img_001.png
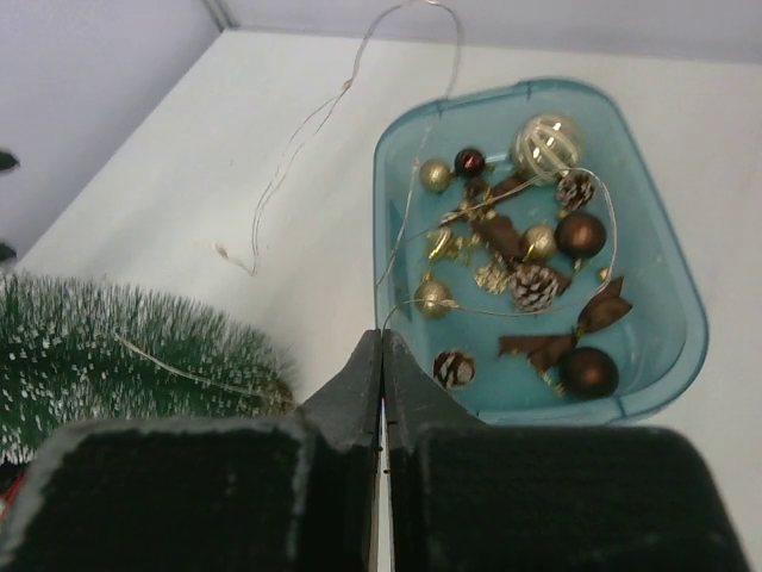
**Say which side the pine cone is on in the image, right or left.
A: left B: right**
B

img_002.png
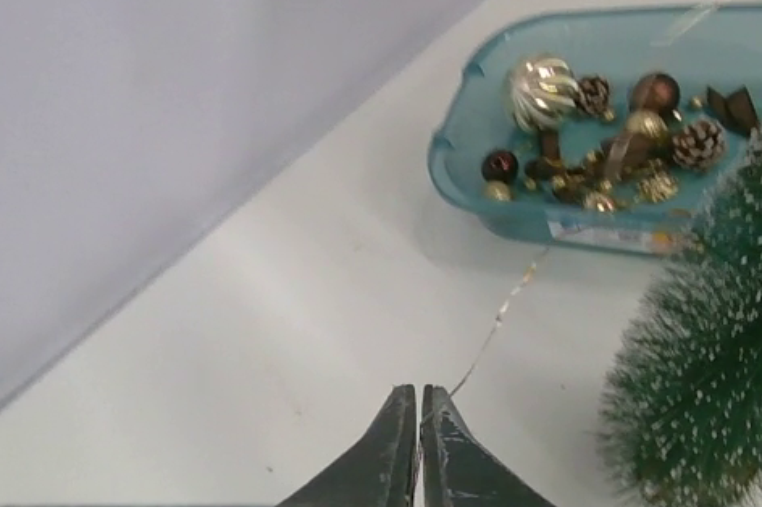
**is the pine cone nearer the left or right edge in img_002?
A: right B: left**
A

